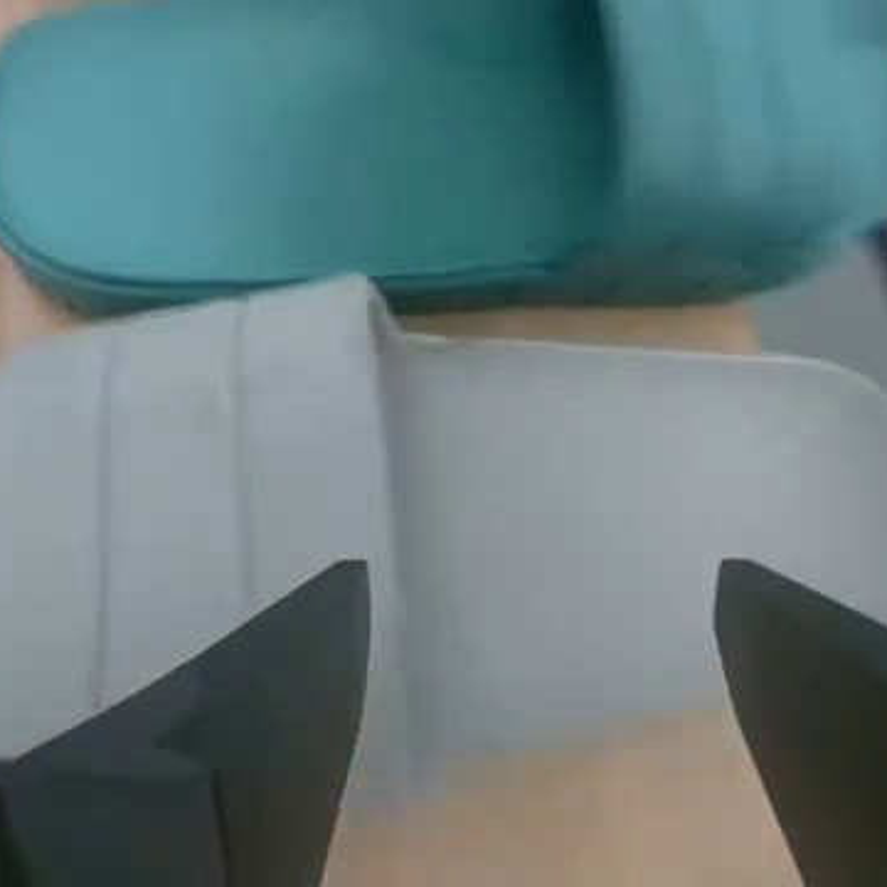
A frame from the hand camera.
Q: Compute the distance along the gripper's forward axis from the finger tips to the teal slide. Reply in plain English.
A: The approach depth from the fingertips to the teal slide is about 120 mm.
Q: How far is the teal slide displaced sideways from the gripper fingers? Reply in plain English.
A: The lateral offset of the teal slide from the gripper fingertips is 6 mm to the left.
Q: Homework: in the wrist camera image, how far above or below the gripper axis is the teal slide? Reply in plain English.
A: In gripper coordinates, the vertical delta from the gripper's pointing axis to the teal slide is 56 mm up.
